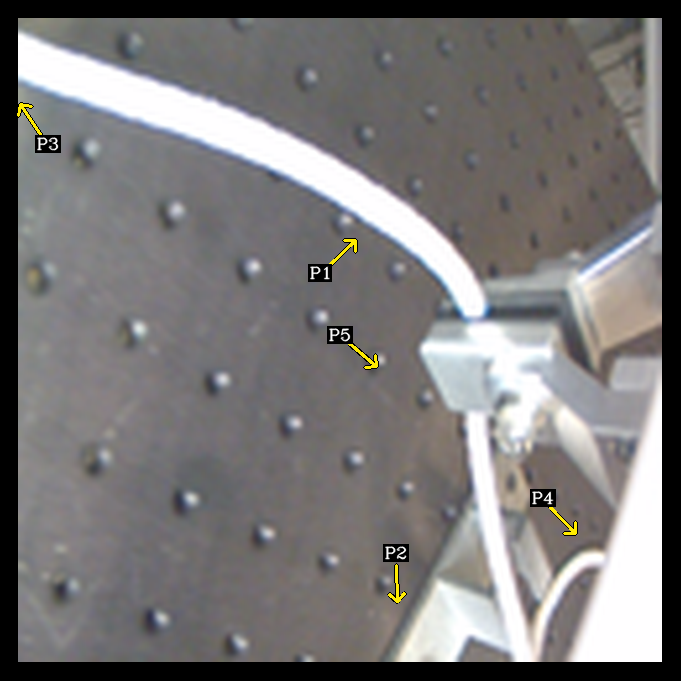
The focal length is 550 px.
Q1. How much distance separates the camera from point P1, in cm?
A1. Approximately 17.1 cm.

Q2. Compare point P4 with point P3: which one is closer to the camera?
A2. Point P3.

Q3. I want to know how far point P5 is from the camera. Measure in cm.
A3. Approximately 17.6 cm.

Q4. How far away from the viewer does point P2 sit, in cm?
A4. Approximately 18.1 cm.

